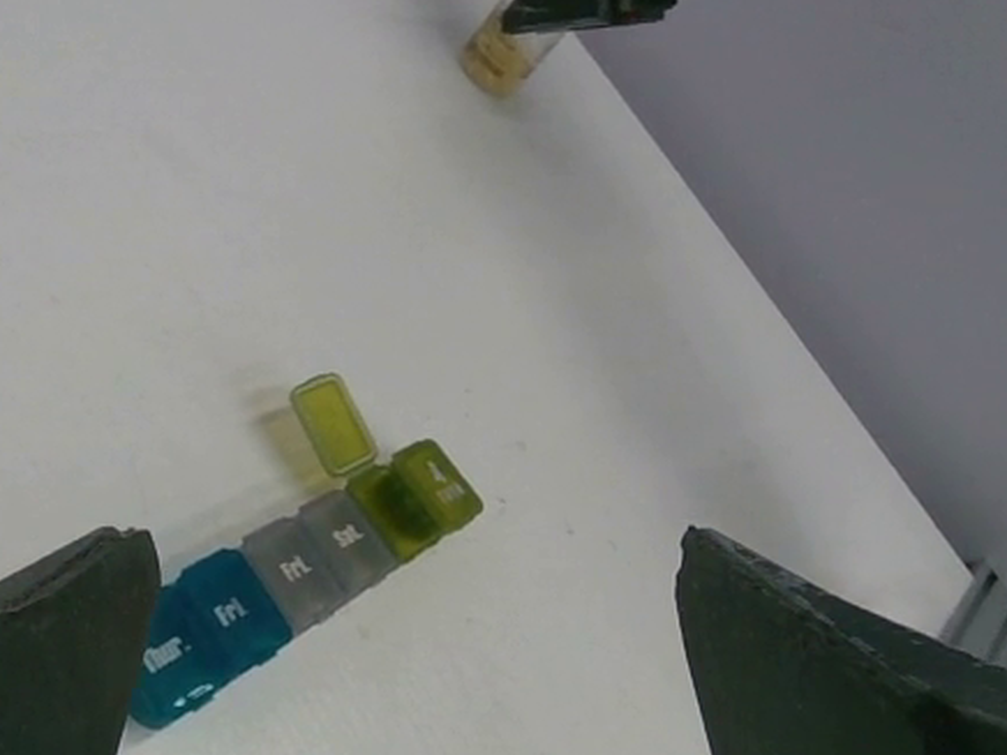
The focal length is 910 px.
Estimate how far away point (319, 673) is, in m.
0.34
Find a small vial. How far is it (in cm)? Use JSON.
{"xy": [497, 61], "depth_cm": 64.4}
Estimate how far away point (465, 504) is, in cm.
38.6
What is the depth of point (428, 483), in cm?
38.0
